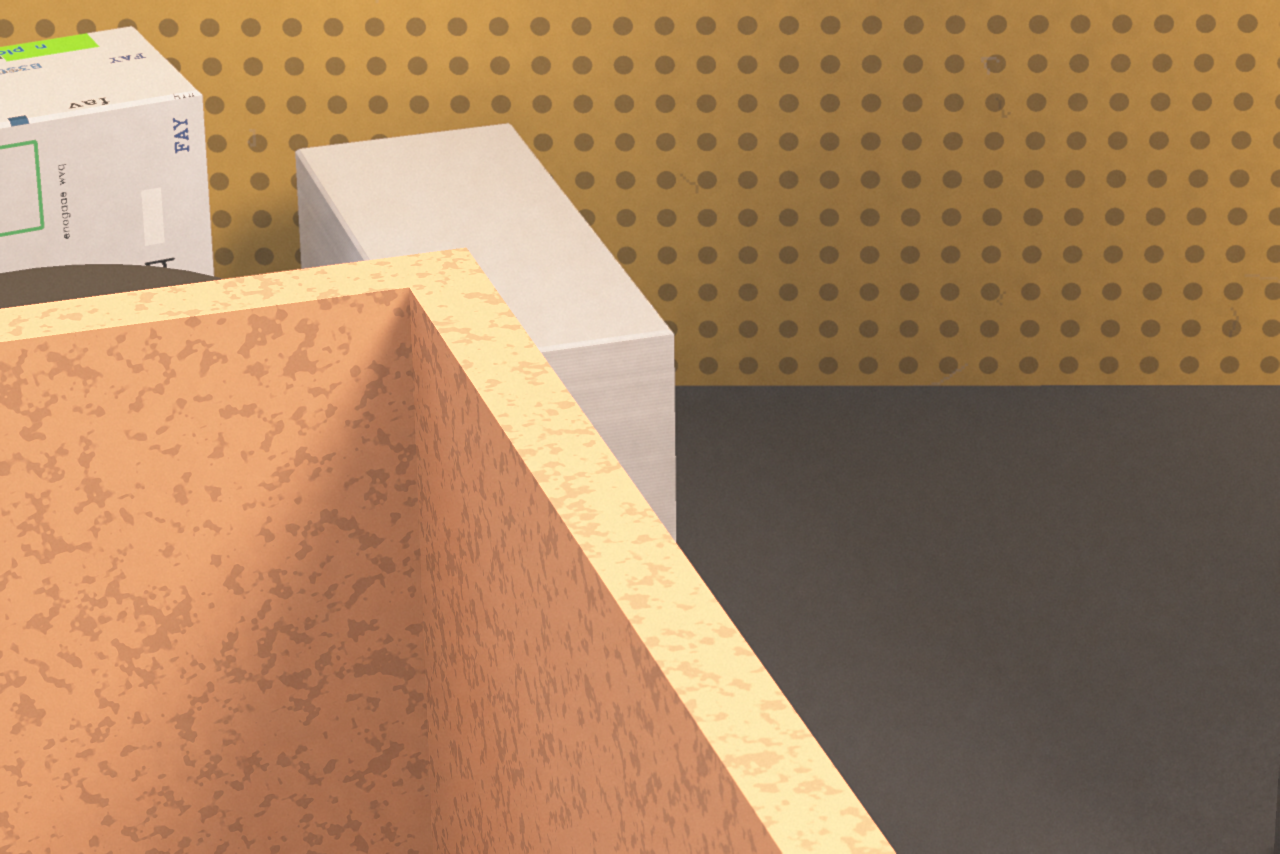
Tell me if pixel 278,452 is farther away than pixel 741,547.
Answer: no
which is deeper pixel 1270,509 or pixel 112,701
Answer: pixel 1270,509
How far back from the lens is pixel 374,273?
Answer: 45.8 centimeters
